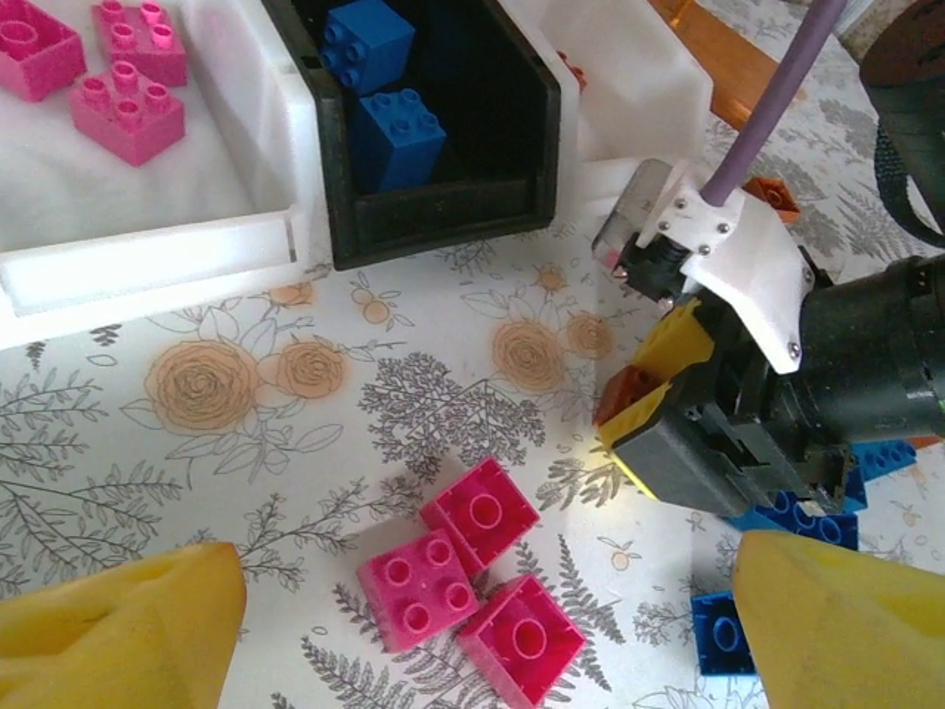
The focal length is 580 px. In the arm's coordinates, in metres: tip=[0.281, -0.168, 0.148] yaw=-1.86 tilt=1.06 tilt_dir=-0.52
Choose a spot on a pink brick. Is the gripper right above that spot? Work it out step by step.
Pink brick: pixel (418, 590)
Spot straight below the gripper: (344, 647)
Gap right in the image ≈ 0.020 m
Gap up in the image ≈ 0.016 m
Image right, in the arm's axes = (cos(yaw), sin(yaw)) = (cos(-1.86), sin(-1.86)) = (-0.285, -0.958)
Image up, in the arm's axes = (-sin(yaw), cos(yaw)) = (0.958, -0.285)
Move = gap right × image right + gap up × image up = 0.020 × (-0.285, -0.958) + 0.016 × (0.958, -0.285) = (0.010, -0.024) m
Goal = tip + move = (0.281, -0.168) + (0.010, -0.024) = (0.291, -0.192) m
Length of the move = √(0.010² + (-0.024)²) = 0.026 m
Lined up (within 0.02 m)? 0.026 ≥ 0.02, so no
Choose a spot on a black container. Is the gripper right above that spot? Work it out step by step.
Black container: pixel (477, 73)
Spot straight below the gripper: (344, 647)
Gap right in the image ≈ 0.027 m
Gap up in the image ≈ 0.263 m
Image right, in the arm's axes = (cos(yaw), sin(yaw)) = (cos(-1.86), sin(-1.86)) = (-0.285, -0.958)
Image up, in the arm's axes = (-sin(yaw), cos(yaw)) = (0.958, -0.285)
Move = gap right × image right + gap up × image up = 0.027 × (-0.285, -0.958) + 0.263 × (0.958, -0.285) = (0.244, -0.101) m
Goal = tip + move = (0.281, -0.168) + (0.244, -0.101) = (0.525, -0.269) m
Length of the move = √(0.244² + (-0.101)²) = 0.264 m
Lined up (within 0.02 m)? 0.264 ≥ 0.02, so no
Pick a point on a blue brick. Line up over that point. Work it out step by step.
Blue brick: pixel (365, 50)
Spot straight below the gripper: (344, 647)
Gap right in the image ≈ -0.030 m (as if seen from straight overhead; perspective puts the point's pixel right of the landing spot)
Gap up in the image ≈ 0.278 m
Image right, in the arm's axes = (cos(yaw), sin(yaw)) = (cos(-1.86), sin(-1.86)) = (-0.285, -0.958)
Image up, in the arm's axes = (-sin(yaw), cos(yaw)) = (0.958, -0.285)
Move = gap right × image right + gap up × image up = -0.030 × (-0.285, -0.958) + 0.278 × (0.958, -0.285) = (0.275, -0.050) m
Goal = tip + move = (0.281, -0.168) + (0.275, -0.050) = (0.556, -0.218) m
Length of the move = √(0.275² + (-0.050)²) = 0.280 m
Lined up already (within 0.02 m)? 0.280 ≥ 0.02, so no
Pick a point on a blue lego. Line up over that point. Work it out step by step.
Blue lego: pixel (394, 139)
Spot straight below the gripper: (344, 647)
Gap right in the image ≈ -0.009 m (as if seen from straight overhead; perspective puts the point's pixel right of the landing spot)
Gap up in the image ≈ 0.203 m
Image right, in the arm's axes = (cos(yaw), sin(yaw)) = (cos(-1.86), sin(-1.86)) = (-0.285, -0.958)
Image up, in the arm's axes = (-sin(yaw), cos(yaw)) = (0.958, -0.285)
Move = gap right × image right + gap up × image up = -0.009 × (-0.285, -0.958) + 0.203 × (0.958, -0.285) = (0.197, -0.049) m
Goal = tip + move = (0.281, -0.168) + (0.197, -0.049) = (0.478, -0.217) m
Length of the move = √(0.197² + (-0.049)²) = 0.203 m
Lined up already (within 0.02 m)? 0.203 ≥ 0.02, so no
